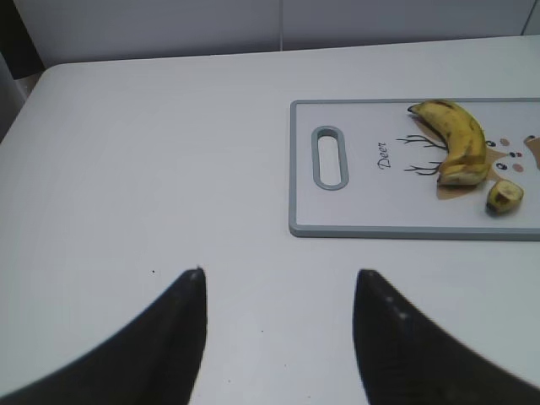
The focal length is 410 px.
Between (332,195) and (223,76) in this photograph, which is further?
(223,76)

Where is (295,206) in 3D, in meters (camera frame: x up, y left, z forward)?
(-0.017, -0.026, 0.456)

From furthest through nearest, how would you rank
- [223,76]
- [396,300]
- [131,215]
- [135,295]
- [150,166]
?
1. [223,76]
2. [150,166]
3. [131,215]
4. [135,295]
5. [396,300]

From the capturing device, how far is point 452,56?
64.6 cm

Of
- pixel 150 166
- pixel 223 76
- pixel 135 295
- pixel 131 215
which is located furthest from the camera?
pixel 223 76

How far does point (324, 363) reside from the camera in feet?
1.12

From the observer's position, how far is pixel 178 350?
0.09 metres

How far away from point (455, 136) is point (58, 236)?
1.494ft

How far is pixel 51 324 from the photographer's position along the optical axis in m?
0.38

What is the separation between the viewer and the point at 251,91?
61.4 centimetres

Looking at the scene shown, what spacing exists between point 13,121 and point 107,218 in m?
0.33

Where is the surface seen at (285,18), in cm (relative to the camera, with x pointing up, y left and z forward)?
(27.5, -2.2, 66.8)

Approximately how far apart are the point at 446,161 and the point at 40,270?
44.1 cm

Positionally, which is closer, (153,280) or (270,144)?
(153,280)

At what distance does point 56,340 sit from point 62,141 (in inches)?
11.34

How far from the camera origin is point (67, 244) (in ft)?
1.45

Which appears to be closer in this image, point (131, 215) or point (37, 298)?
point (37, 298)

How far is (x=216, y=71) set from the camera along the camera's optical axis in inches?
25.88

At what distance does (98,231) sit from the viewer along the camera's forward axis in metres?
0.45

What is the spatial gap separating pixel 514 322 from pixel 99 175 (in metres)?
0.46

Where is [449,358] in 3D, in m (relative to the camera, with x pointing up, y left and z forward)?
(-0.030, -0.032, 0.076)

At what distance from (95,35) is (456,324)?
0.65 metres

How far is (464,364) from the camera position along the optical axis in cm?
7.4
